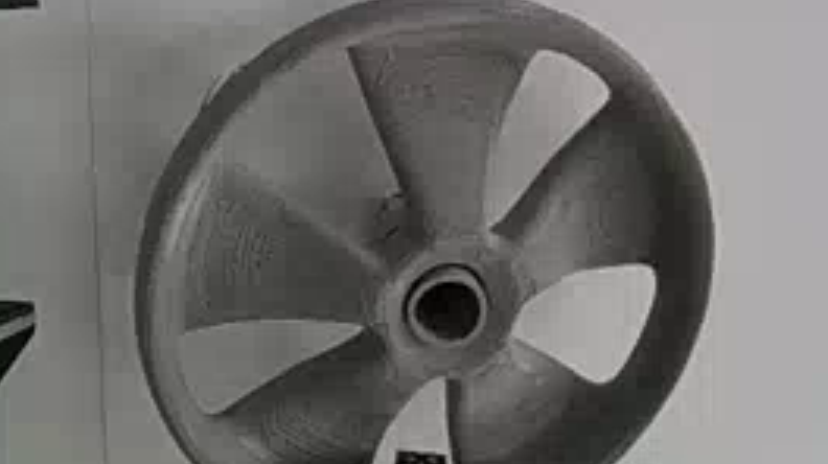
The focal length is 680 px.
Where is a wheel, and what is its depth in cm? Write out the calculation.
Position in the image: (243, 261)
Edges: (138, 260), (709, 252)
Size in pixels = sqrt((709 - 138)^2 + (260 - 252)^2) = 571 px
Real size ≈ 26.3 cm
Distance = focal length * real size / size in pixels = 680 * 26.3 / 571 = 31.3 cm
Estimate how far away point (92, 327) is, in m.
0.44
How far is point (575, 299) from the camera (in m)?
0.45
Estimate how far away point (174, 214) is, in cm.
27.5
